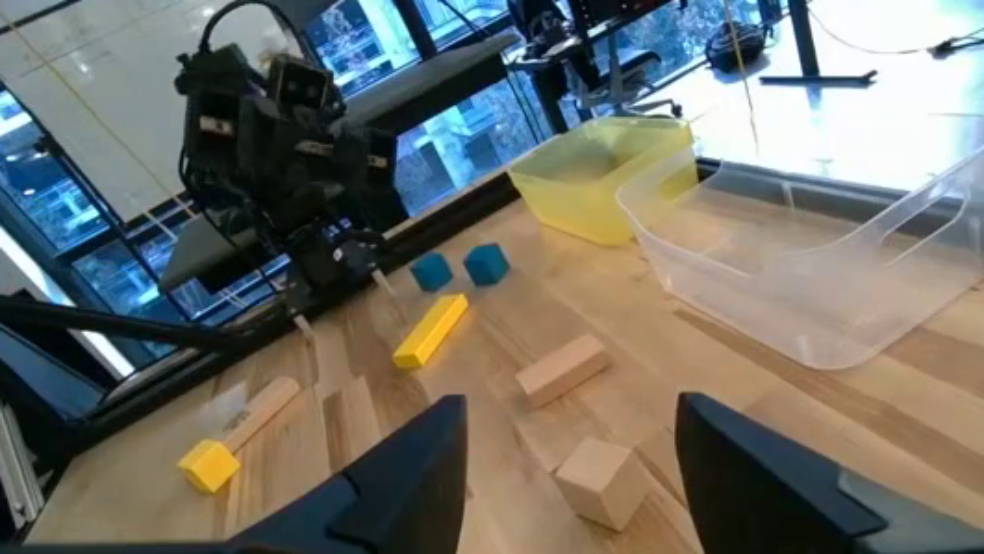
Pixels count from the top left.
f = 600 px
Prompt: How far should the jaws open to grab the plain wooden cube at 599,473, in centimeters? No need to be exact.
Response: ~4 cm

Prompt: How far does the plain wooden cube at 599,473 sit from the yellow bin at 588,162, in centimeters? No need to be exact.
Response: ~52 cm

